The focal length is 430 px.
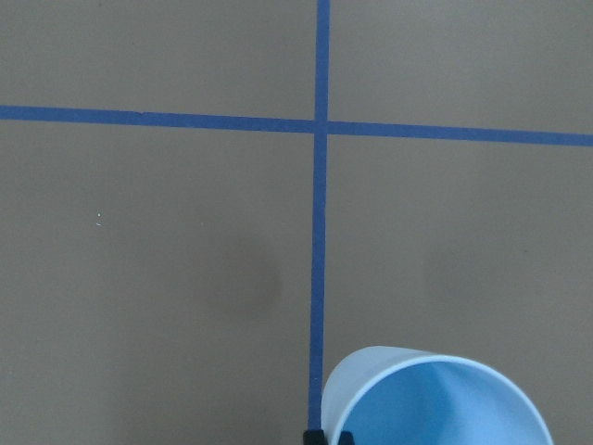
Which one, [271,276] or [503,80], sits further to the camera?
[503,80]

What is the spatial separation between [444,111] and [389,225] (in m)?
0.101

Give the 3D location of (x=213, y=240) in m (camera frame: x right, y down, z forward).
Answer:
(-0.061, 0.012, 0.318)

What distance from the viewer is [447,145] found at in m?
0.340

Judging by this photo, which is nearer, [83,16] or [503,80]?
[83,16]

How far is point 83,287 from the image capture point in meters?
0.308

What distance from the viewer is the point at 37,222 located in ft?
1.002

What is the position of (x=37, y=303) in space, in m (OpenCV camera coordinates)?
(-0.183, 0.056, 0.304)

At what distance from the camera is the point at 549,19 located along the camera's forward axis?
0.353 m

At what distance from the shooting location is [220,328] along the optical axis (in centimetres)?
31.7

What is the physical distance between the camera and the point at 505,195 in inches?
13.53

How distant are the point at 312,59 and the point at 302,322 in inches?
7.88

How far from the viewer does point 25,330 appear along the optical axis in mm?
302

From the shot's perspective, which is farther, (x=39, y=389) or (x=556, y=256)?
(x=556, y=256)

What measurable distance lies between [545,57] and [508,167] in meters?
0.097

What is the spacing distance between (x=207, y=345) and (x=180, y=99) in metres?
0.182

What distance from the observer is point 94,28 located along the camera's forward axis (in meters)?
0.314

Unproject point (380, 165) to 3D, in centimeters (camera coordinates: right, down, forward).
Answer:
(6.5, -4.6, 33.4)

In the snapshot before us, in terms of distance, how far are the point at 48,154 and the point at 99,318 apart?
12.3 cm

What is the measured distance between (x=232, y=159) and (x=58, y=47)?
14.8cm

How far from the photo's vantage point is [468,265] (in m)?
0.339
